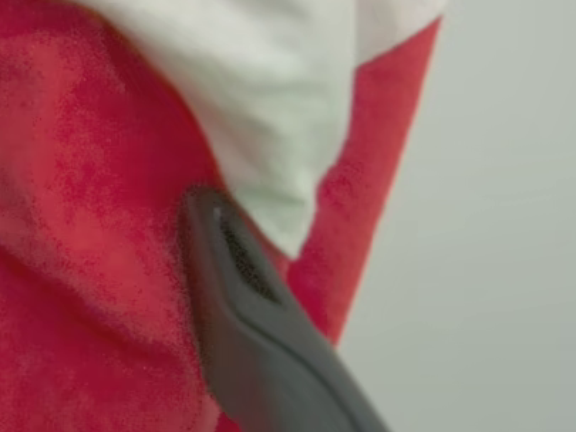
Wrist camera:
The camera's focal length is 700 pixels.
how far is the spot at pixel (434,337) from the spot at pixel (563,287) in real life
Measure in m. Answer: 0.115 m
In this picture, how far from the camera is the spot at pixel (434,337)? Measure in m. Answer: 0.702 m
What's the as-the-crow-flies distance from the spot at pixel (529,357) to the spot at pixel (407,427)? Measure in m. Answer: 0.134 m
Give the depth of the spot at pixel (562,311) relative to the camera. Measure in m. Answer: 0.651 m
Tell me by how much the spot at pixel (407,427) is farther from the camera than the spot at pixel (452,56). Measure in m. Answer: 0.099 m
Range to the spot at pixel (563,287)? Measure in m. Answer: 0.644 m
